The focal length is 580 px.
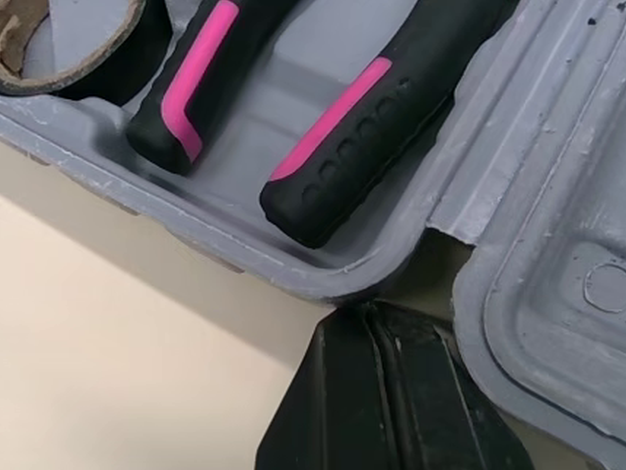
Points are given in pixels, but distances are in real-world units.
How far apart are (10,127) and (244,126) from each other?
4.4 centimetres

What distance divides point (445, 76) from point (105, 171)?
0.199 ft

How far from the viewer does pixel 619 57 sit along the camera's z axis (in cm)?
8.9

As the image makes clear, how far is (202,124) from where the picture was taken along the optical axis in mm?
110

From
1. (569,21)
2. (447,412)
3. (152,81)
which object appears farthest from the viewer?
(152,81)

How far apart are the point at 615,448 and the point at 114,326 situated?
0.086 metres

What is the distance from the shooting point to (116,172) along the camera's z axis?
0.333 feet

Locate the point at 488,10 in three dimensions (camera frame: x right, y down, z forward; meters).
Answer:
(0.030, -0.038, 0.098)

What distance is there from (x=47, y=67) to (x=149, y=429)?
0.082 metres

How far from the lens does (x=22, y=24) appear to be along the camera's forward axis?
0.434 feet

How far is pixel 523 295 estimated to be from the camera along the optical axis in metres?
0.079

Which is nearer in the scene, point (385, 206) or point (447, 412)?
point (447, 412)

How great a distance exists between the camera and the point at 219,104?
0.113 metres

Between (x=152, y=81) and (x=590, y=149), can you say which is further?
(x=152, y=81)

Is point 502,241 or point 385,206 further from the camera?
point 385,206

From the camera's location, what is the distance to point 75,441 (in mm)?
103

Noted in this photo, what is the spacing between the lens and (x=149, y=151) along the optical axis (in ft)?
0.354

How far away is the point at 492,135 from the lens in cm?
8.6

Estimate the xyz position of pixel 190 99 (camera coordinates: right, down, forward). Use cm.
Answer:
(-2.3, -2.5, 10.7)

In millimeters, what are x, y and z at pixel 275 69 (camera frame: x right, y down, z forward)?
(-8, -33, 116)

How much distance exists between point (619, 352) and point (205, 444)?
6.8cm

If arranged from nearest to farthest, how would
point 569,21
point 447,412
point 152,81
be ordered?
point 447,412 < point 569,21 < point 152,81

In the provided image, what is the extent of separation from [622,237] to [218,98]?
75 mm
